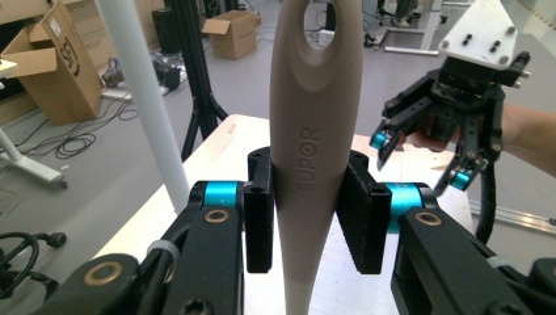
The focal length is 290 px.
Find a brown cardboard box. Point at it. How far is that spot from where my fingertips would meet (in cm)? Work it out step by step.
Where the fingertips would meet: at (302, 176), depth ≈ 11.4 cm
Brown cardboard box: at (230, 28), depth ≈ 263.6 cm
Forward = object depth − fingertip depth = 263.6 − 11.4 = 252.2 cm
Right of the fingertips ≈ -45.7 cm
Down from the fingertips ≈ -120.8 cm
Total distance = √(forward² + right² + down²) = √(252.2² + (-45.7)² + (-120.8)²) = 283.3 cm
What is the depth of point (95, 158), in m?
1.676
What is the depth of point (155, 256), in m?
0.064
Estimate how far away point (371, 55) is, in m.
2.848
